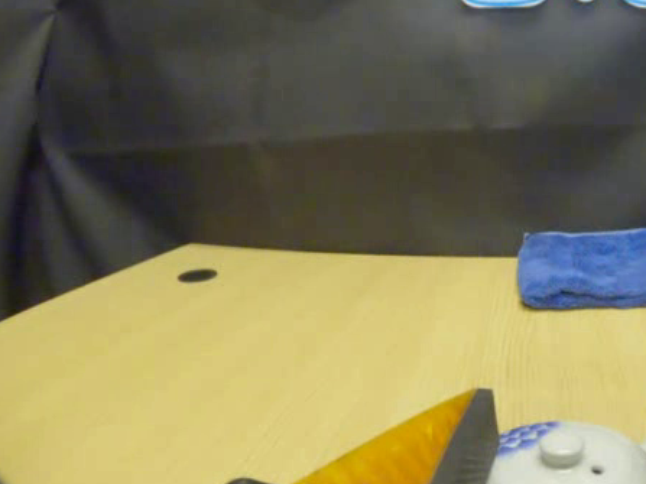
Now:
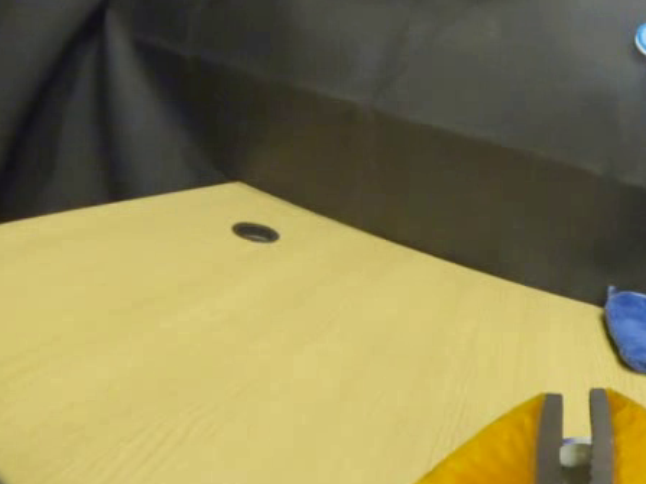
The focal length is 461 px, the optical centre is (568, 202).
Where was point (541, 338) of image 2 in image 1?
[441, 301]
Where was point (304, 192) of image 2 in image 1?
[242, 235]
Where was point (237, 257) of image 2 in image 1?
[182, 299]
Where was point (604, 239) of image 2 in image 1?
[502, 190]
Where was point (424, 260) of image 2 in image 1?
[349, 259]
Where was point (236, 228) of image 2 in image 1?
[181, 277]
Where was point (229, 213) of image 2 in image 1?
[176, 267]
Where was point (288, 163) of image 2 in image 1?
[217, 212]
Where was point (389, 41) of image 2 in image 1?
[254, 78]
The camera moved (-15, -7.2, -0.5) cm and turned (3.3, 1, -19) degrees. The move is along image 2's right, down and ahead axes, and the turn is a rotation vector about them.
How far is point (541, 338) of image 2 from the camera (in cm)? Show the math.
Same point in image 1: (441, 301)
Lens distortion: too large to triangulate
Depth by eye ≈ 47.6 cm
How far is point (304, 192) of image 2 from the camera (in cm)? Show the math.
Same point in image 1: (242, 235)
Lens distortion: too large to triangulate
Depth by eye ≈ 61.4 cm
